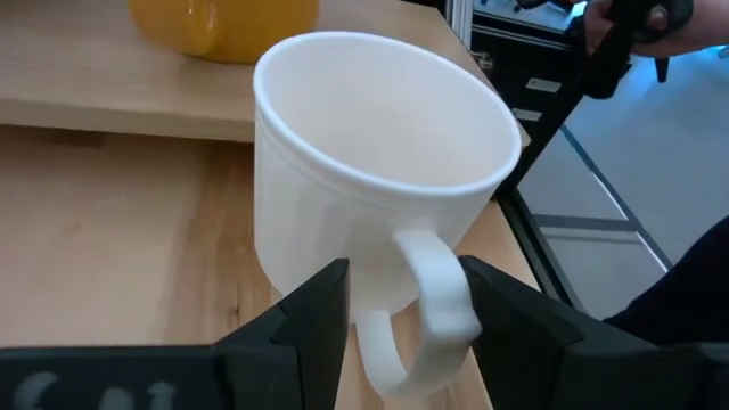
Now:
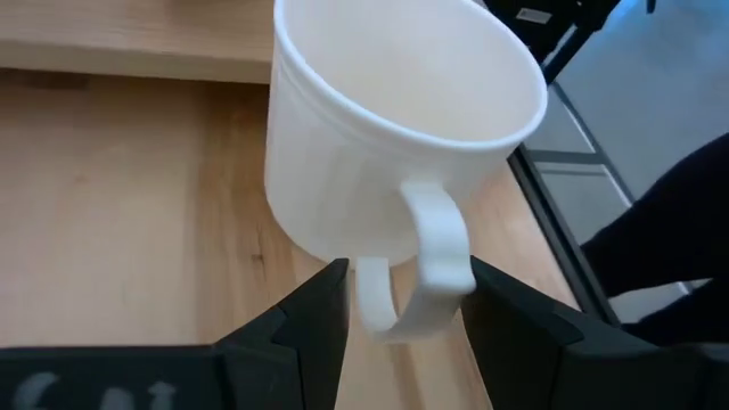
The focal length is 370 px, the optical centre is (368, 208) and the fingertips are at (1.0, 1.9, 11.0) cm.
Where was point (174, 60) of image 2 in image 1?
[178, 121]
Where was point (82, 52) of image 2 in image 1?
[91, 112]
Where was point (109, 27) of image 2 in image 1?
[120, 91]
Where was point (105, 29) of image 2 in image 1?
[116, 92]
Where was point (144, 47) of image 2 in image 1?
[149, 108]
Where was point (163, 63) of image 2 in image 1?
[167, 123]
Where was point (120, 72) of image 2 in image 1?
[123, 129]
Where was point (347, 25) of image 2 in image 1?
[326, 86]
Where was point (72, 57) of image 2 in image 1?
[81, 116]
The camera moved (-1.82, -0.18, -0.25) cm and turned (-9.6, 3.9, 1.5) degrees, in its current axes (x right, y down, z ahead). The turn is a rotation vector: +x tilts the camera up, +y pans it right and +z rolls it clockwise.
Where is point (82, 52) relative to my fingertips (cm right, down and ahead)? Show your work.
Same point in image 1: (91, 112)
Lens distortion: small
Corrected for the turn = (91, 112) rotated by (9.6, -3.9, -1.5) degrees = (27, 43)
Shift in x = 27 - 82 = -55 px
Pixels from centre = 27 - 368 = -341 px
Depth = (focal length × move right - pixels from centre × move ahead) / shift = (370 × (-1.82) - (-341) × (-0.25)) / (-55) = (-673.4 - 85.25) / (-55) = -758.65 / (-55) = 13.8 cm
Right of the camera ≈ -10.8 cm
Down from the camera ≈ -5.9 cm
From the fingertips = (right, down, depth) - fingertips = (-10.8, -5.9, 13.8) - (1.0, 1.9, 11.0) = (-11.8, -7.8, 2.8) cm
Between the fingers? no
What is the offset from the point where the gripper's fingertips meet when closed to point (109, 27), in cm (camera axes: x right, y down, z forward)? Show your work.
Same point in image 1: (120, 91)
Lens distortion: small
Corrected for the turn = (120, 91) rotated by (9.6, -3.9, -1.5) degrees = (57, 18)
Shift in x = 57 - 109 = -52 px
Pixels from centre = 57 - 368 = -311 px
Depth = (focal length × move right - pixels from centre × move ahead) / shift = (370 × (-1.82) - (-311) × (-0.25)) / (-52) = (-673.4 - 77.75) / (-52) = -751.15 / (-52) = 14.4 cm
Right of the camera = (x - centre x) × depth / focal length = (109 - 368) × 14.4 / 370 = -10.1 cm
Down from the camera = (y - centre y) × depth / focal length = (27 - 208) × 14.4 / 370 = -7.0 cm
From the fingertips = (right, down, depth) - fingertips = (-10.1, -7.0, 14.4) - (1.0, 1.9, 11.0) = (-11.1, -8.9, 3.4) cm
Between the fingers? no
